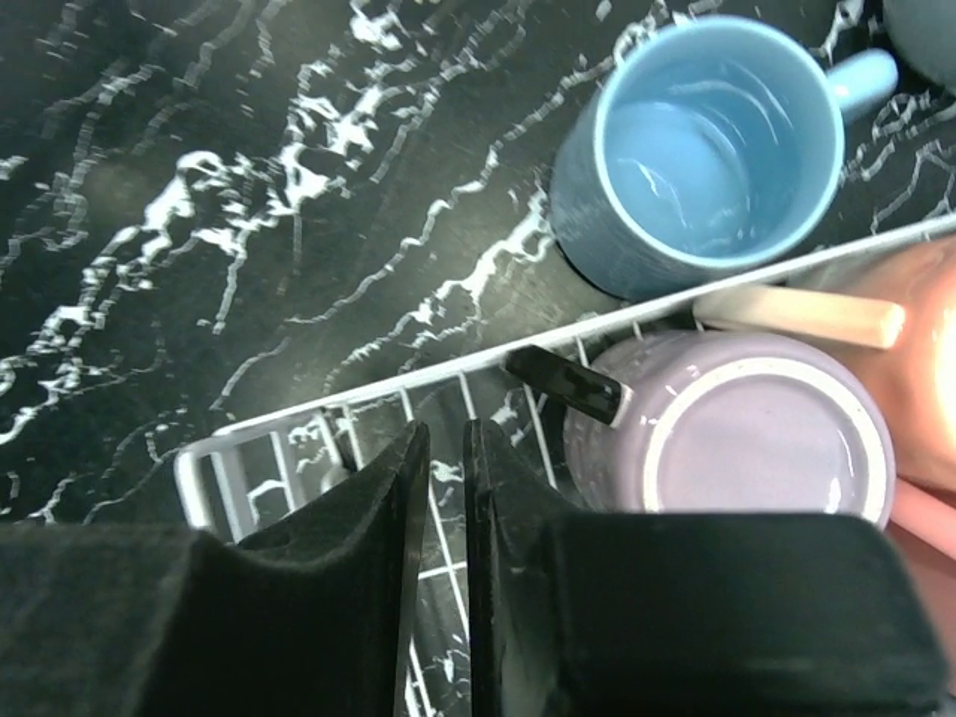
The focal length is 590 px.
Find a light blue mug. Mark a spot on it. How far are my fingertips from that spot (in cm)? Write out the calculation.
Where the fingertips would meet: pixel (447, 430), depth ≈ 14.9 cm
Light blue mug: pixel (698, 165), depth ≈ 28.7 cm
Ahead = object depth − fingertip depth = 28.7 − 14.9 = 13.8 cm
Right of the fingertips ≈ 11.6 cm
Down from the fingertips ≈ -11.4 cm
Total distance = √(ahead² + right² + down²) = √(13.8² + 11.6² + (-11.4)²) = 21.3 cm
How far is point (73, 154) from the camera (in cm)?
29.3
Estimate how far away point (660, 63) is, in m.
0.23
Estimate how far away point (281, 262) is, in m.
0.29
